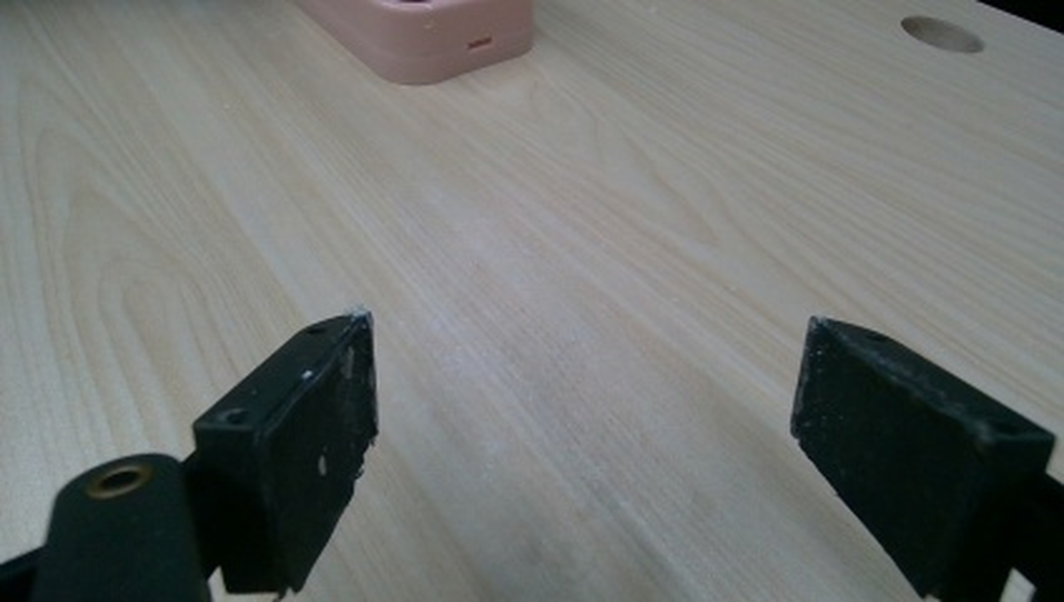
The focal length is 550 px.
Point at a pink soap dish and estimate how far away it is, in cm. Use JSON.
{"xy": [422, 41], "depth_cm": 23.2}
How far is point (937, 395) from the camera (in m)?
0.07
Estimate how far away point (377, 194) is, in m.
0.20
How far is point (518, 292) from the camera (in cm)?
17.5
